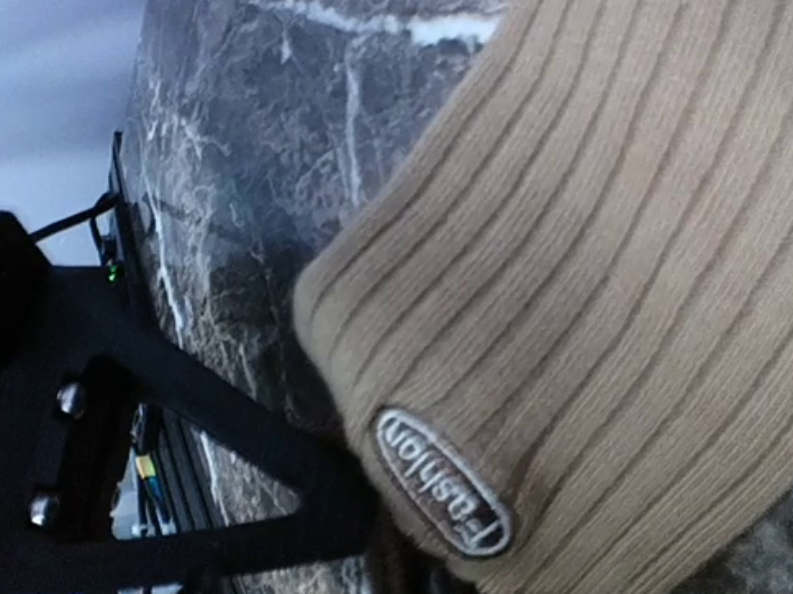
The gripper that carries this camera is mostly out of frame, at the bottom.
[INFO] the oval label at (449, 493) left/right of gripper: right
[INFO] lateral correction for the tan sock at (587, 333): right
